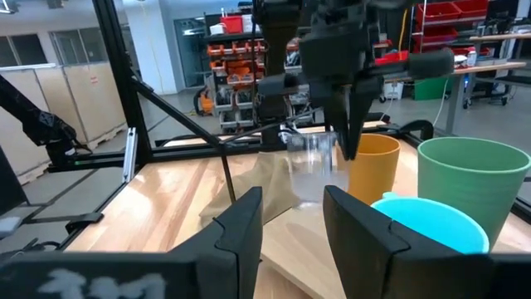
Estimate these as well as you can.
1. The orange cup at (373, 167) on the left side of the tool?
No
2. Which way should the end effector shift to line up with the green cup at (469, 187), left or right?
Right
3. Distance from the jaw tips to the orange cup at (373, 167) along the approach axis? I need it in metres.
About 0.193 m
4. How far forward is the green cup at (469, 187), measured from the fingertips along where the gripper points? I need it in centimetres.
About 9.9 cm
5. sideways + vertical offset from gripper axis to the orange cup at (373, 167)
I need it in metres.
Right by 0.115 m / down by 0.073 m
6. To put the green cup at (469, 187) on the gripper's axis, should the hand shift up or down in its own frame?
Down
